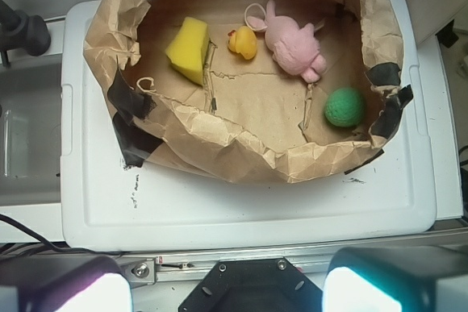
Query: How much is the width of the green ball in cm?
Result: Best guess: 4.0 cm.
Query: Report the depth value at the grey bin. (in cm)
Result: About 31.0 cm from the camera.
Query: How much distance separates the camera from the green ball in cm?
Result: Roughly 26.3 cm.
